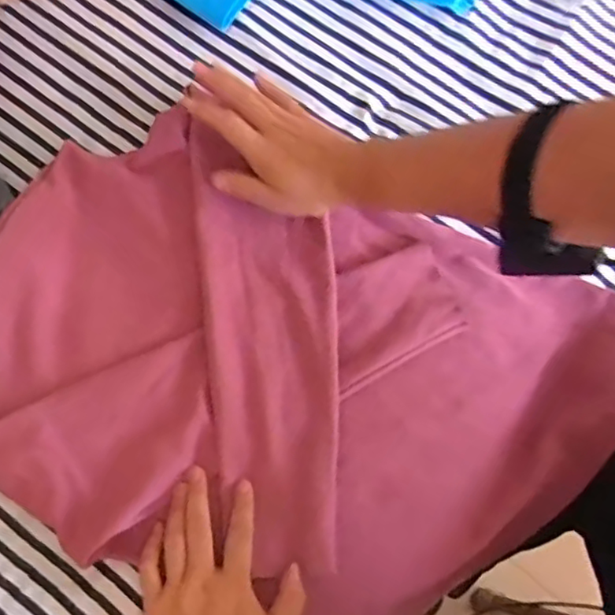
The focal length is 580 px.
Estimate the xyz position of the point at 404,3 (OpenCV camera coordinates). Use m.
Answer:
(0.094, -0.318, 0.675)

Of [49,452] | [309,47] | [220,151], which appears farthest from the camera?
[309,47]

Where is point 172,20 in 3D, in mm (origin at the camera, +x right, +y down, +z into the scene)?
(-148, -303, 630)

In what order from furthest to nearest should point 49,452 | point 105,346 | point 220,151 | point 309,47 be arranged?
point 309,47 > point 220,151 > point 105,346 > point 49,452

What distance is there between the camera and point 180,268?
53.2 cm

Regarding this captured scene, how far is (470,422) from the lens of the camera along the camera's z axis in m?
0.531

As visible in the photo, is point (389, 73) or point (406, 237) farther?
point (389, 73)

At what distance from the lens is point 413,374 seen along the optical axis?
1.742 feet

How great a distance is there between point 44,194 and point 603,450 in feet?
1.774

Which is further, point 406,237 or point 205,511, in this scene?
point 406,237

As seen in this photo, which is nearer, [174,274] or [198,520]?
[198,520]

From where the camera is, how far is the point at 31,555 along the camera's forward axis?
0.433 m

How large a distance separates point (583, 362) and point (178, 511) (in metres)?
0.382

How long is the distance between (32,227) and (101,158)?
98 millimetres

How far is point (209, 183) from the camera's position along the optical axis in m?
0.544

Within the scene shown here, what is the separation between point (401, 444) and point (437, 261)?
177 millimetres

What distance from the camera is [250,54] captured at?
0.635 meters

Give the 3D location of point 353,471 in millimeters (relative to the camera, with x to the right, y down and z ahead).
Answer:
(36, 140, 493)

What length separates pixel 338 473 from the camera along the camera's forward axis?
0.489 metres

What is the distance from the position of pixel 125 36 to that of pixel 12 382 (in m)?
0.386

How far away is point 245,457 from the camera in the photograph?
0.485 meters

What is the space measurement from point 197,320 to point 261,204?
0.396ft

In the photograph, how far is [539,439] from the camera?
54.2 centimetres
